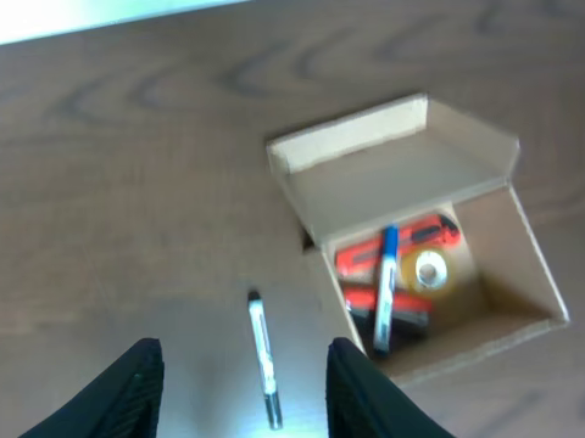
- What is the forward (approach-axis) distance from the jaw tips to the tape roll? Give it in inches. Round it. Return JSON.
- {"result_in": 12}
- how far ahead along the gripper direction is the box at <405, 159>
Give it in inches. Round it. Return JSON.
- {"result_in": 14}
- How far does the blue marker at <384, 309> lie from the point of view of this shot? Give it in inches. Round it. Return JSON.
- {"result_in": 16}
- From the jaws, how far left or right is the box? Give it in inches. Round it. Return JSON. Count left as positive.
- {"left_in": -7}
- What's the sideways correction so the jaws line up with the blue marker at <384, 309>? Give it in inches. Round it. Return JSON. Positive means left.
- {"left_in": -6}
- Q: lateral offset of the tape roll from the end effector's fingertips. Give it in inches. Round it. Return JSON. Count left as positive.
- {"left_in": -8}
